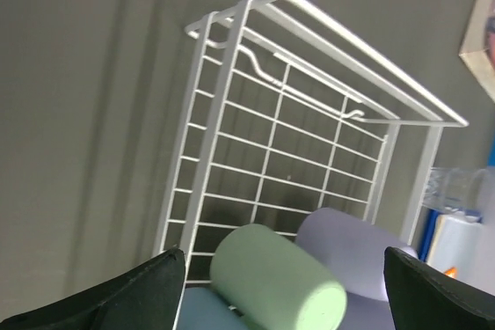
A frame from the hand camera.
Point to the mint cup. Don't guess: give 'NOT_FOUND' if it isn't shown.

(276,282)

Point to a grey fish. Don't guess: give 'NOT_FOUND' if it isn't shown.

NOT_FOUND

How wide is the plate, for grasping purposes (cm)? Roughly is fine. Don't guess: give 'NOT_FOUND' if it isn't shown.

NOT_FOUND

